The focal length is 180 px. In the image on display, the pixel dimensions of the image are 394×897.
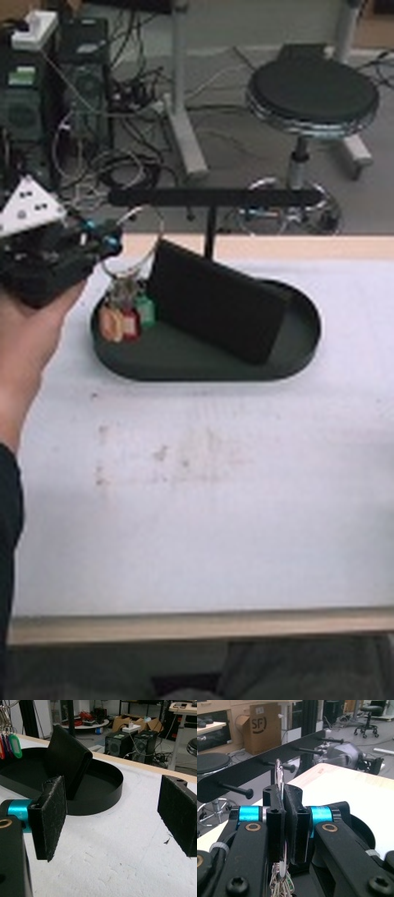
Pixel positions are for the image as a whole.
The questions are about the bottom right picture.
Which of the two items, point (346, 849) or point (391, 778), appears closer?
point (346, 849)

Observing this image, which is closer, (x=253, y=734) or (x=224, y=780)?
(x=224, y=780)

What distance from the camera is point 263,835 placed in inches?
2.69

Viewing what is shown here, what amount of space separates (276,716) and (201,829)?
1.896 m

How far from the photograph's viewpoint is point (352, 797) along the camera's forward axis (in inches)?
19.39

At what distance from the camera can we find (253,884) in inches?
1.84

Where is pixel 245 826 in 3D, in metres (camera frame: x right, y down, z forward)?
(-0.021, 0.012, 0.072)

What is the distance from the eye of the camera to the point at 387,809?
453mm

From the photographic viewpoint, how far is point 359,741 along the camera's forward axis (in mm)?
3044

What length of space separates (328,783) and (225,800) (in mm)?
1097

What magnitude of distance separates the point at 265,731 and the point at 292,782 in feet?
7.001

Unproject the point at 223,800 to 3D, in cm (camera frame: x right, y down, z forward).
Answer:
(-60.3, 1.8, 142.0)

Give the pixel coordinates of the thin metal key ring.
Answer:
(279, 778)

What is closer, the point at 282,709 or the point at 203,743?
the point at 282,709

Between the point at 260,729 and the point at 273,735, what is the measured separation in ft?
0.779

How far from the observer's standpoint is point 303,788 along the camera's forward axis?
0.526 metres

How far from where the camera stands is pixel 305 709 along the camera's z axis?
1234mm

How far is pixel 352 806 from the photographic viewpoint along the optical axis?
0.459 m
